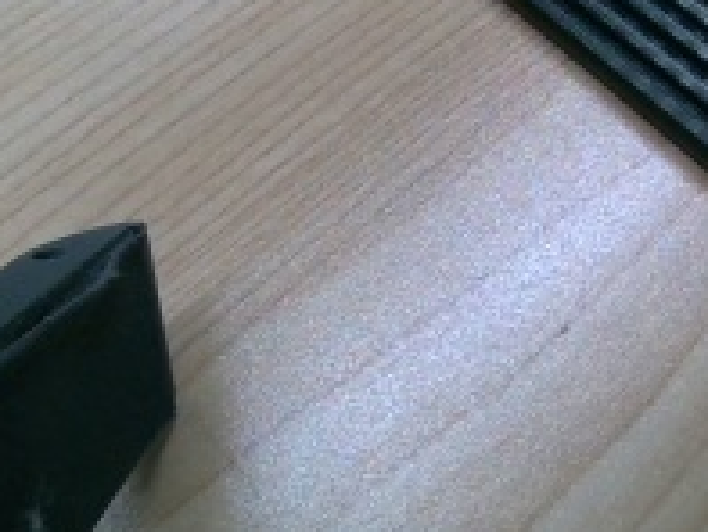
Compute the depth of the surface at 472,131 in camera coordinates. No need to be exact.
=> Maybe 11 cm.
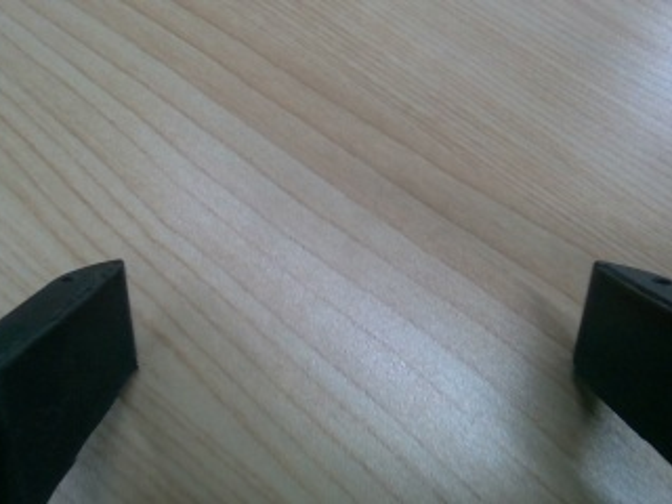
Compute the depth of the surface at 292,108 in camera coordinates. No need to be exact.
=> Maybe 12 cm.
